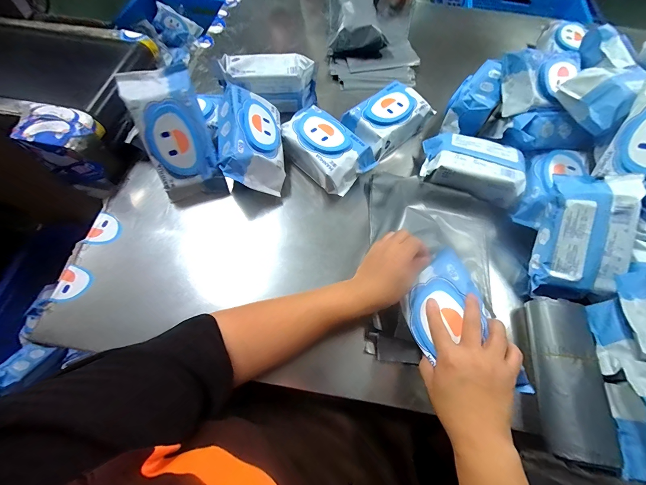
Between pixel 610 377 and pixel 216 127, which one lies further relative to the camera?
pixel 216 127

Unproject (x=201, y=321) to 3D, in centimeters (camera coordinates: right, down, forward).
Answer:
(-14.3, 9.3, 34.3)

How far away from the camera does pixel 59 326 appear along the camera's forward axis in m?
0.43

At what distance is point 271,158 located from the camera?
51.4 cm

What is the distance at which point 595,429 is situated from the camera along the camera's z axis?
362 millimetres

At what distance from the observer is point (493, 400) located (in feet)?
0.98

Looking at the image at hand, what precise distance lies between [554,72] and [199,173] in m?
0.67

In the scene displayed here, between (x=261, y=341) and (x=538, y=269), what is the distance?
455 millimetres

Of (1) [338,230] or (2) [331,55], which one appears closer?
(1) [338,230]

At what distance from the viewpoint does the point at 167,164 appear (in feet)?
1.60

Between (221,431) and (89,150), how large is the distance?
0.50 meters

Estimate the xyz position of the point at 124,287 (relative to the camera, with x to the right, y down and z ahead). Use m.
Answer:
(-0.316, 0.071, 0.465)

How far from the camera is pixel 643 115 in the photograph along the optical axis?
16.99 inches

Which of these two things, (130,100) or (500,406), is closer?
(500,406)

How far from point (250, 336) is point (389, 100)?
50.4cm

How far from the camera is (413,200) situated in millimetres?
547

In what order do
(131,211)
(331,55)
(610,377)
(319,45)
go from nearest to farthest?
1. (610,377)
2. (131,211)
3. (331,55)
4. (319,45)

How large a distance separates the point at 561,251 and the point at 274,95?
22.88 inches

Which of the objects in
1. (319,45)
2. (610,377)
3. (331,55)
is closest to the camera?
(610,377)

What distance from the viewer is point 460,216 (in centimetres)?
55.7

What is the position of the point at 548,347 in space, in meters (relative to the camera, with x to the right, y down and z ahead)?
(0.320, 0.149, 0.414)

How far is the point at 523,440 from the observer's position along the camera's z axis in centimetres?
59.7

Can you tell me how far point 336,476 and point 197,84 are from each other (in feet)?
2.56
